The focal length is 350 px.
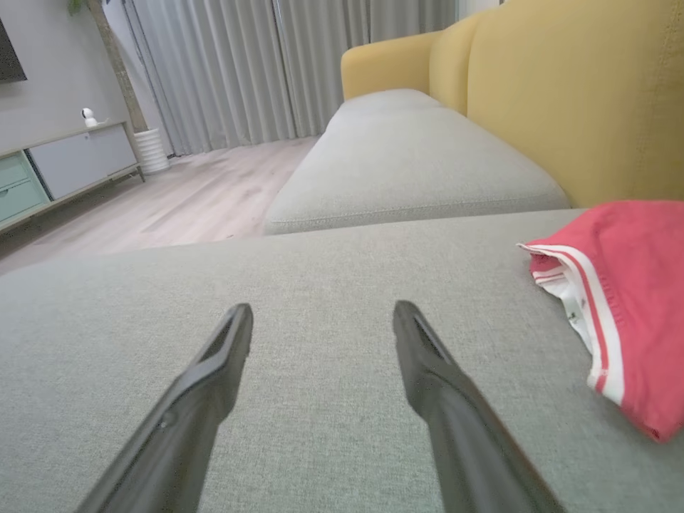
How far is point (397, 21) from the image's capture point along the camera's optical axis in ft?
10.465

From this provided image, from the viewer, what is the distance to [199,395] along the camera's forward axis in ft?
0.233

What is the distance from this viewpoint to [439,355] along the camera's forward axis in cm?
8.6

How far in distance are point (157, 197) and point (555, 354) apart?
257.6 centimetres

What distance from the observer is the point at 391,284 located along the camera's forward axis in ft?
1.018

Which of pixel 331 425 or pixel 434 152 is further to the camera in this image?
pixel 434 152

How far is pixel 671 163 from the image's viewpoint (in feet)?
1.613

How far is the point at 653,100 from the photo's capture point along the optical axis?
48.0cm

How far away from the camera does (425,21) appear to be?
3173 millimetres

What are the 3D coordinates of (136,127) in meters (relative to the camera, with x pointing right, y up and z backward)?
(-1.853, 1.162, -3.118)

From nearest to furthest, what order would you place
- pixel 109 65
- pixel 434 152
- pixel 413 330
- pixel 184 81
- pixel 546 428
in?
pixel 413 330
pixel 546 428
pixel 434 152
pixel 109 65
pixel 184 81

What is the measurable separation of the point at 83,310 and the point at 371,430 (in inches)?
13.00

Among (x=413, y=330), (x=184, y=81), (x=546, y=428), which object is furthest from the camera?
(x=184, y=81)

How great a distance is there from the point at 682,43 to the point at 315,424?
23.76 inches

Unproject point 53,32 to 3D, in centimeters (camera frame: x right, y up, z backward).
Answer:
(-212.0, 166.2, -248.5)

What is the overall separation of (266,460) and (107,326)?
0.736 ft

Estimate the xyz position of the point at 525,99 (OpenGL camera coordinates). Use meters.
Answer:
(0.418, 0.358, -0.853)

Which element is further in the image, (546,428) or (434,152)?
(434,152)

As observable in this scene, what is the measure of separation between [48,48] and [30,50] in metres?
0.180

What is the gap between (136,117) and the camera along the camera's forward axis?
3.104 m

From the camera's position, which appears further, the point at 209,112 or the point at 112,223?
the point at 209,112

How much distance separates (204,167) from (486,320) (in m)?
3.224

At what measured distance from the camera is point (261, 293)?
322 millimetres
